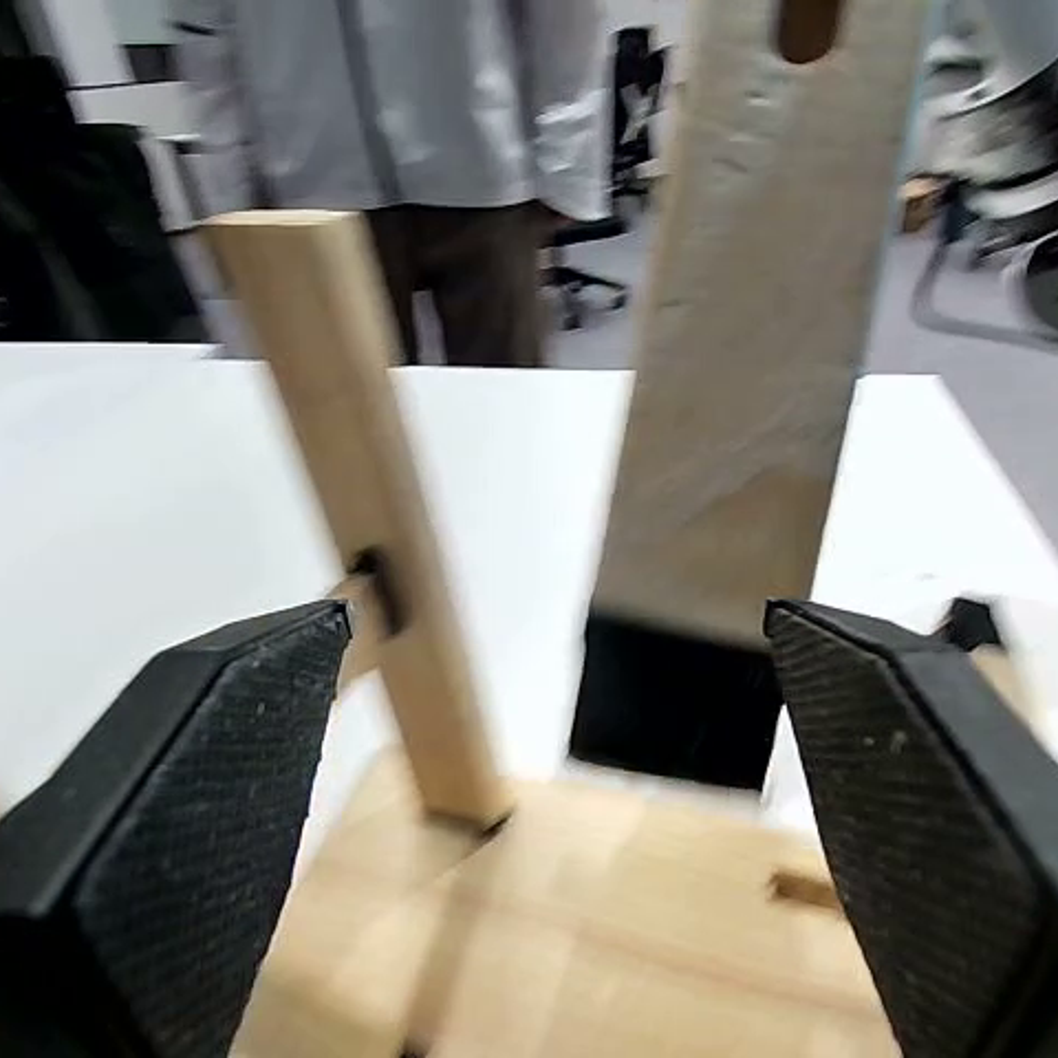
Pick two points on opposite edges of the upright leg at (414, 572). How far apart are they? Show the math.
Actual size ≈ 21.5 cm
Endpoints: (277, 212), (508, 816)
Size in pixels = √((508 − 277)² + (816 − 212)²) = 647 px
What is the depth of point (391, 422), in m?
0.172
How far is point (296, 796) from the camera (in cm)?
8.3
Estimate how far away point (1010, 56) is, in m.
0.266
